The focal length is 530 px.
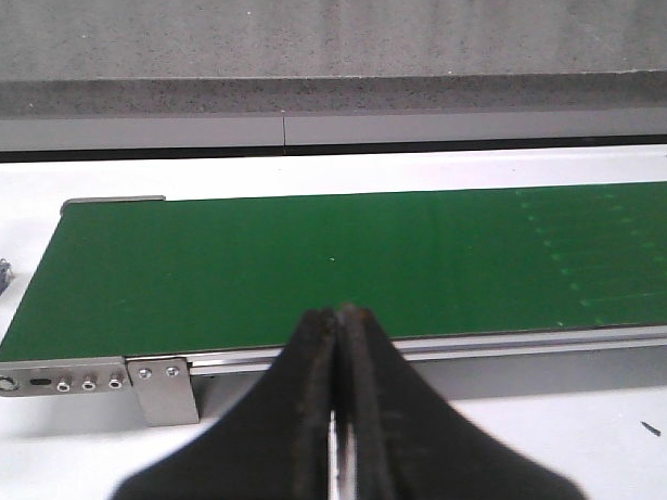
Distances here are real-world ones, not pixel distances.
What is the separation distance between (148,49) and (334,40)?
0.679ft

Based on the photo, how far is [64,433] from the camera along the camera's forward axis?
1.158ft

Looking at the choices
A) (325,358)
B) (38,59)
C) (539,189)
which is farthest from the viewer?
(38,59)

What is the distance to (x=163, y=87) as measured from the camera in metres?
0.532

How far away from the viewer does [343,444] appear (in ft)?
0.323

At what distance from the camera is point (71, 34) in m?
0.598

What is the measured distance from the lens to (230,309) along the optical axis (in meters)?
0.344

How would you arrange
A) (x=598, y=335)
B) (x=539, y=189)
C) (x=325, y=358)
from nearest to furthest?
1. (x=325, y=358)
2. (x=598, y=335)
3. (x=539, y=189)

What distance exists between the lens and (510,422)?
36.6 cm

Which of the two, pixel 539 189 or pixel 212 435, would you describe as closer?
pixel 212 435

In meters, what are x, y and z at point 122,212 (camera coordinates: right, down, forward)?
(-0.164, -0.030, 0.413)

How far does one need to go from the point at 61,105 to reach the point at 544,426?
52.4 cm

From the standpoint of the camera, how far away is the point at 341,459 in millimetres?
101

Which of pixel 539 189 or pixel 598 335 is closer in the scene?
pixel 598 335

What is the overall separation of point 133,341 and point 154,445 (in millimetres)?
75

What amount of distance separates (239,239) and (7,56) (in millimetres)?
368

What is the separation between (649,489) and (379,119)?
407 millimetres

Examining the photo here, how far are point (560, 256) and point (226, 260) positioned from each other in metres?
0.240

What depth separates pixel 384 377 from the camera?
85 millimetres

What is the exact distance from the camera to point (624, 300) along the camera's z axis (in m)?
0.356

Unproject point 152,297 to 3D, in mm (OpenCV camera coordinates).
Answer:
(-118, 31, 350)

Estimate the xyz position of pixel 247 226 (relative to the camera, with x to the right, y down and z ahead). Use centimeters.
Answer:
(-6.5, -1.8, 40.5)

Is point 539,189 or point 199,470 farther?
point 539,189
